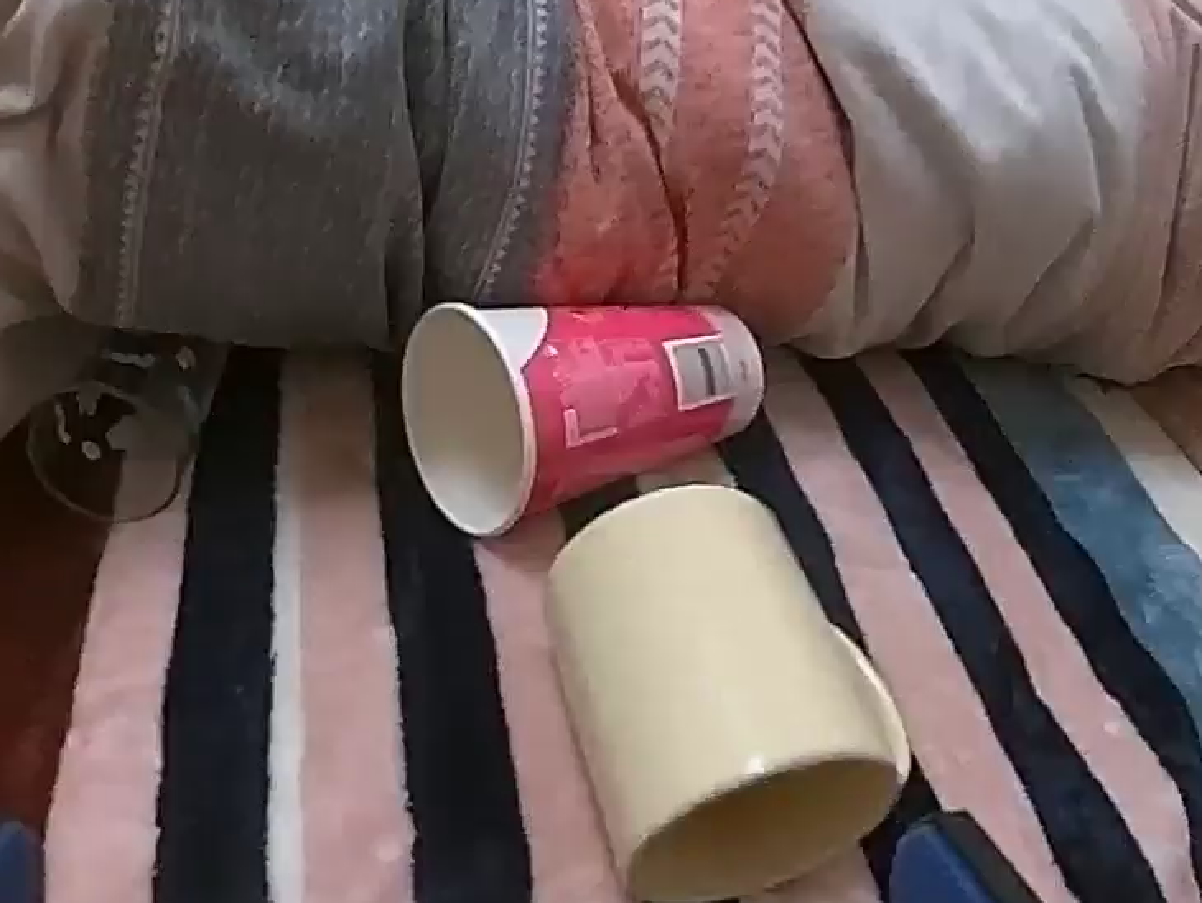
Q: If I drag the pink paper cup straight away from the cream mug, which way does it move in the image, right or left?
A: Left.
Q: In a mirror-image copy of the picture, is the pink paper cup farther right than the cream mug?
A: Yes.
